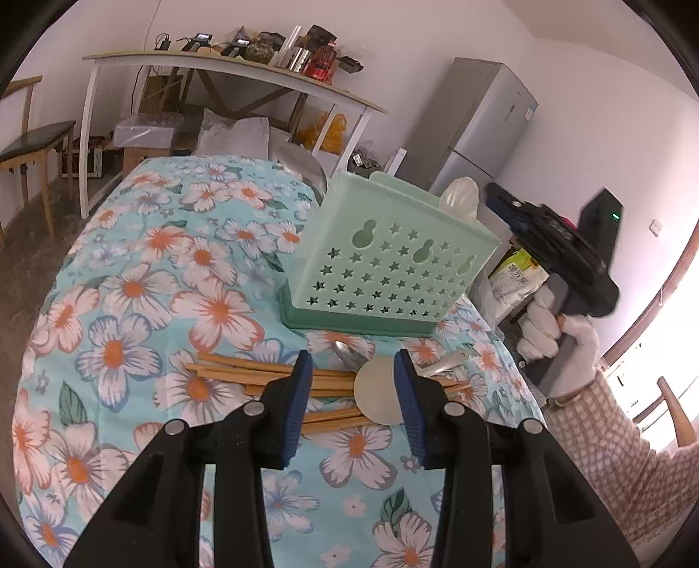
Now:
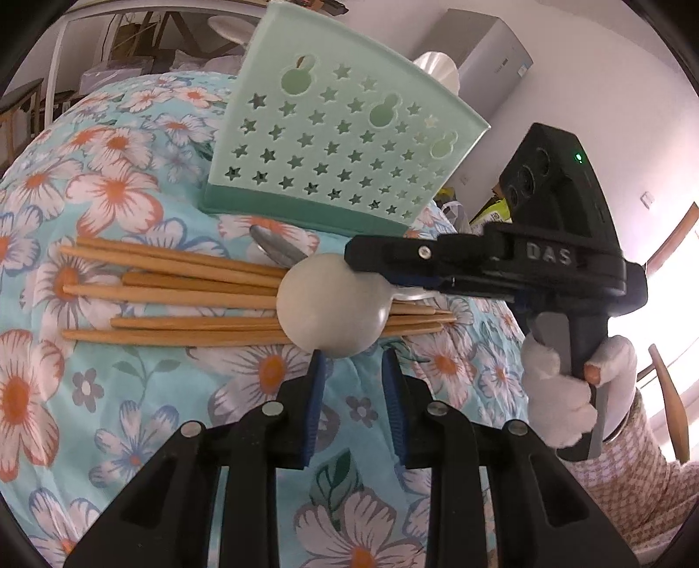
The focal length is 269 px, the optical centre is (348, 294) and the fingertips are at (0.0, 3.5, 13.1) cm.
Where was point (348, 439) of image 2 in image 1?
[402, 482]
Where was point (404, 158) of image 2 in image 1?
[436, 279]
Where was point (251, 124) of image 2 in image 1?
[329, 268]
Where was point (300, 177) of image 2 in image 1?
[361, 301]
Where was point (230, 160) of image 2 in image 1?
[311, 291]
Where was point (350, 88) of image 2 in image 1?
[400, 240]
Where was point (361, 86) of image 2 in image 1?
[408, 237]
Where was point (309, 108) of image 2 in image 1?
[371, 256]
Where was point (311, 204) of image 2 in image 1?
[368, 317]
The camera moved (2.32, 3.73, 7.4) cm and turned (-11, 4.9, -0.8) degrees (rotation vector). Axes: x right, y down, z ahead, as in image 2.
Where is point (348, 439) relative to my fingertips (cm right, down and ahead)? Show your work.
Match in image 1: (402, 482)
Lens distortion: too large to triangulate
Estimated depth ≈ 11.2 cm
Right of the camera ≈ 0.0 cm
Down from the camera ≈ 6.7 cm
From the fingertips = (right, down, depth) - fingertips = (0.0, 6.7, 11.2) - (0.0, 3.5, 13.1) = (0.0, 3.2, -1.9) cm
Between the fingers? no
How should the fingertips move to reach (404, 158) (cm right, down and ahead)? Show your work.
Match in image 1: (436, 279)
Lens distortion: too large to triangulate
Estimated depth ≈ 17.4 cm
Right of the camera ≈ 4.0 cm
Down from the camera ≈ -9.8 cm
From the fingertips = (right, down, depth) - fingertips = (4.0, -9.8, 17.4) - (0.0, 3.5, 13.1) = (4.0, -13.3, 4.3) cm
Between the fingers? no
